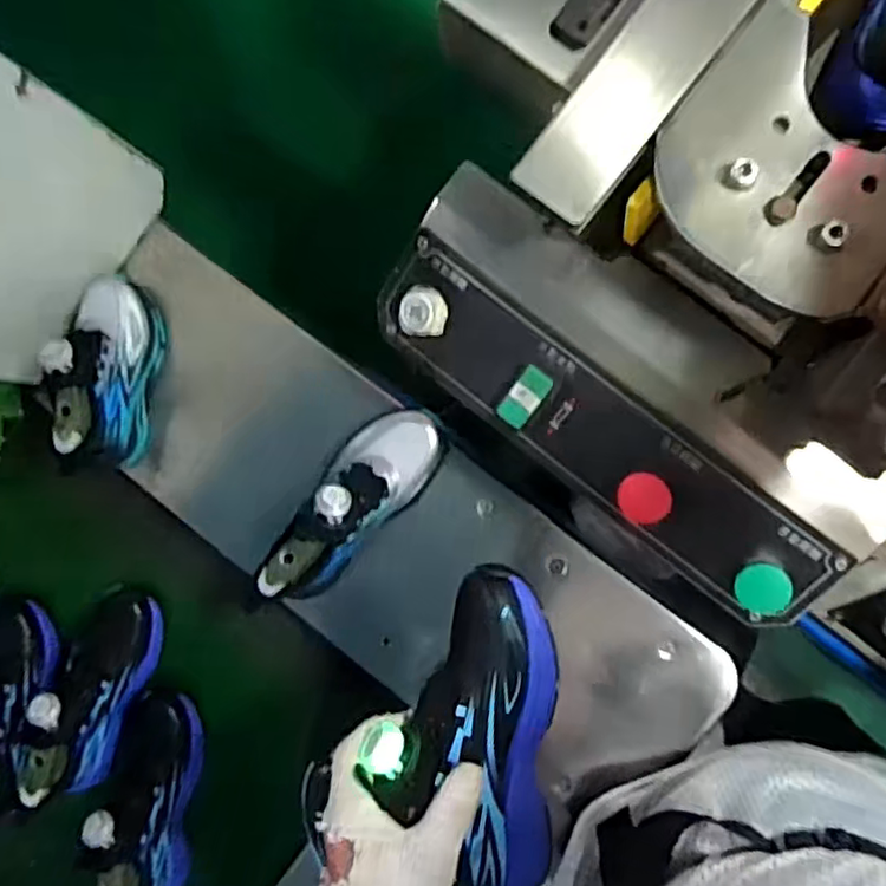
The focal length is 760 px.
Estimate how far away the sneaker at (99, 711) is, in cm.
80.6
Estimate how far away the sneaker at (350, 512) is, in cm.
73.7
